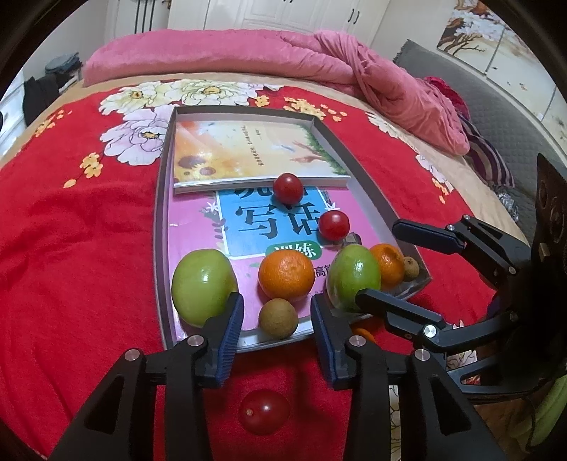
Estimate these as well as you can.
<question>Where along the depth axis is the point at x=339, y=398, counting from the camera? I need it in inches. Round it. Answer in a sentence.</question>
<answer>From the viewpoint of this photo, the point at x=339, y=398 is 5 in away.</answer>
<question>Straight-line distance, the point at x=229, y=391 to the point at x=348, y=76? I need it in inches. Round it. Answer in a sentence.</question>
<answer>In the real scene, the point at x=229, y=391 and the point at x=348, y=76 are separated by 34 in, point to point.</answer>
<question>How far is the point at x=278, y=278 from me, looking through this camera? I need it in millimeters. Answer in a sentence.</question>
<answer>The estimated depth of the point at x=278, y=278 from the camera is 139 mm.</answer>
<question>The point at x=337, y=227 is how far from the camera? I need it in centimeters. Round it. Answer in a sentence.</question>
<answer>The point at x=337, y=227 appears at a camera distance of 19 cm.</answer>
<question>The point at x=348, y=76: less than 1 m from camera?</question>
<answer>yes</answer>
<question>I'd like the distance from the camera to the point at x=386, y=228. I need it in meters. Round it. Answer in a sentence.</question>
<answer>Measured from the camera, the point at x=386, y=228 is 0.22 m away.</answer>
